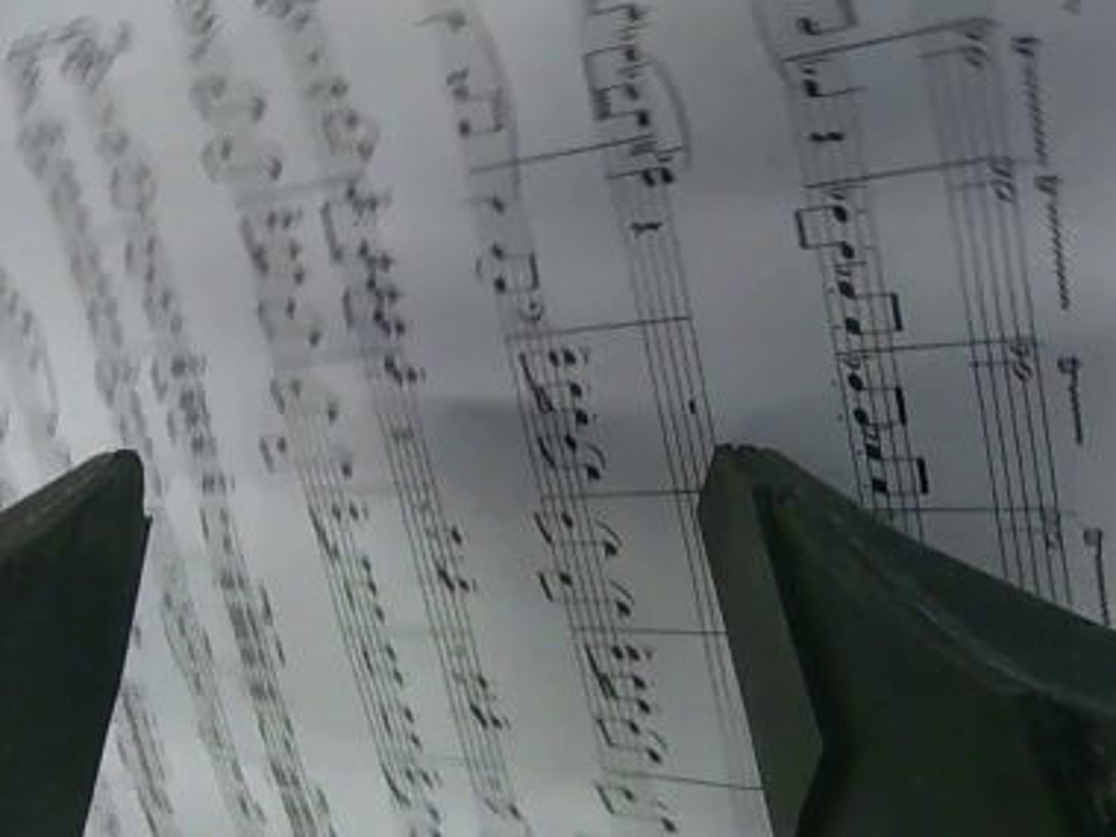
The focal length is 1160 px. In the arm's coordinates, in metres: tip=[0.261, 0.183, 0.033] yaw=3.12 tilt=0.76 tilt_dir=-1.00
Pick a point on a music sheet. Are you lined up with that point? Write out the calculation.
Music sheet: pixel (844, 42)
Where the gripper would land if lowered straight down: (510, 427)
Gap right in the picture: about 0.044 m
Gap up in the picture: about 0.054 m
Picture right, in the arm's axes = (cos(yaw), sin(yaw)) = (cos(3.12), sin(3.12)) = (-1.000, 0.022)
Picture up, in the arm's axes = (-sin(yaw), cos(yaw)) = (-0.022, -1.000)
Move = gap right * picture right + gap up * picture up = 0.044 * (-1.000, 0.022) + 0.054 * (-0.022, -1.000) = (-0.045, -0.053) m
New position = tip + move = (0.261, 0.183) + (-0.045, -0.053) = (0.216, 0.130) m
Length of the move = sqrt((-0.045)^2 + (-0.053)^2) = 0.070 m
Lined up (within 0.02 m)? 0.070 >= 0.02, so no
